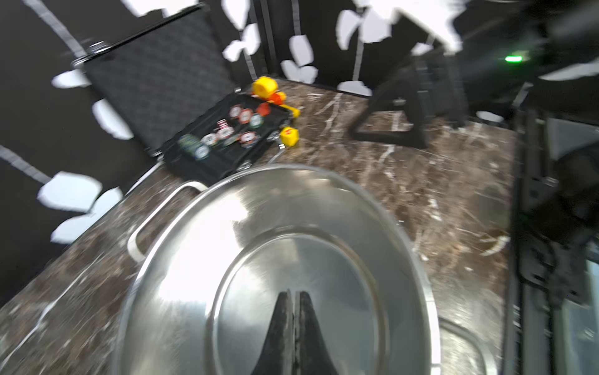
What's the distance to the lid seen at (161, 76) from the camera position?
46.6 cm
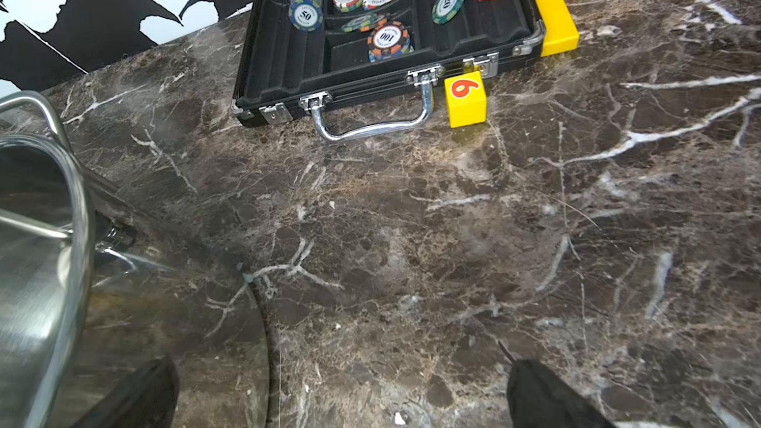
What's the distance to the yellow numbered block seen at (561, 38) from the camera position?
27.0 cm
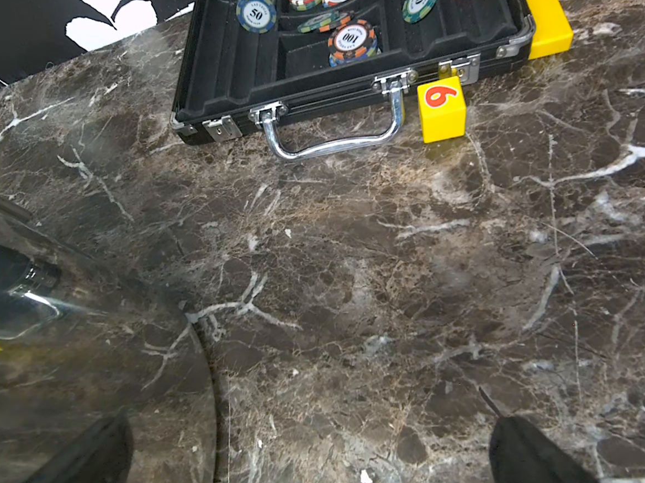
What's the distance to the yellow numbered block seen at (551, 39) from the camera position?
25.2 cm
